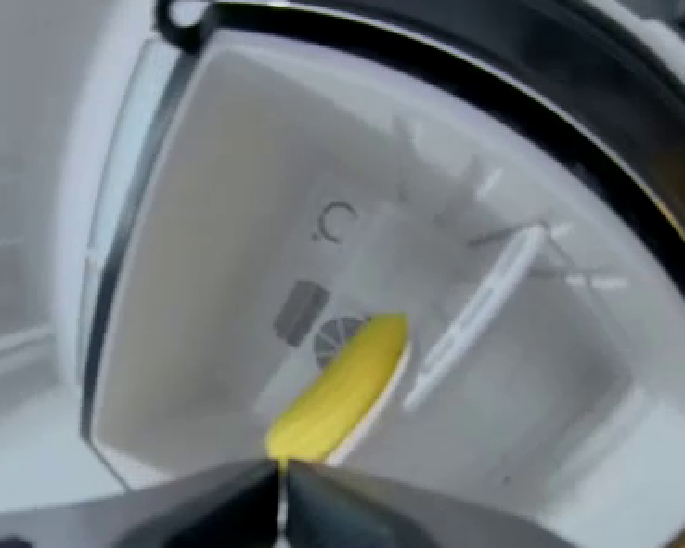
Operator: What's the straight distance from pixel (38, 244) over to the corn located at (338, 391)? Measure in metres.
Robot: It comes to 2.221 metres.
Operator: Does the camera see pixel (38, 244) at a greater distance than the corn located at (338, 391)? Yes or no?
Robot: Yes
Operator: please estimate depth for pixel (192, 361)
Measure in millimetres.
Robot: I'd say 271 millimetres.
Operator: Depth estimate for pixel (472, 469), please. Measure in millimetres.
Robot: About 293 millimetres from the camera.
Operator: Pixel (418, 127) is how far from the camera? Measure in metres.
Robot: The depth is 0.124 metres.
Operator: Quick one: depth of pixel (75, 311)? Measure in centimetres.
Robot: 113.9 centimetres or so.
